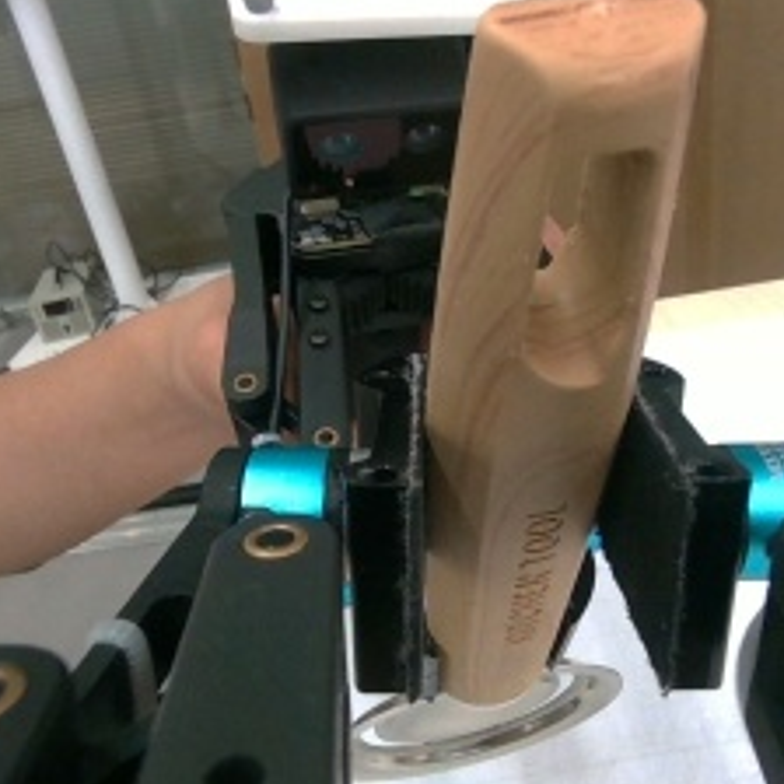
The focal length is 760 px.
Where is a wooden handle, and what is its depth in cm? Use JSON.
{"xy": [586, 61], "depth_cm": 6.4}
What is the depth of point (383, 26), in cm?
15.7
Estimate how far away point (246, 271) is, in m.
0.183
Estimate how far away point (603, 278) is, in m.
0.081
